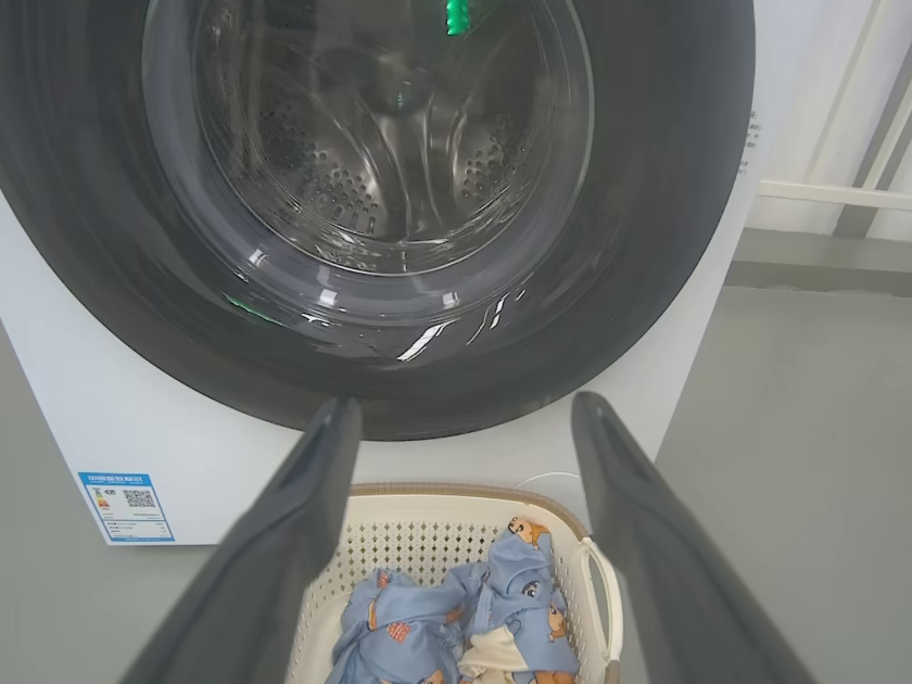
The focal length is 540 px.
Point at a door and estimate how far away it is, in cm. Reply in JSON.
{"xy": [654, 264], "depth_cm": 39.1}
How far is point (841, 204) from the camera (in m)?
1.492
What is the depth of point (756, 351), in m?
1.056
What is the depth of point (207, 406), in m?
0.470
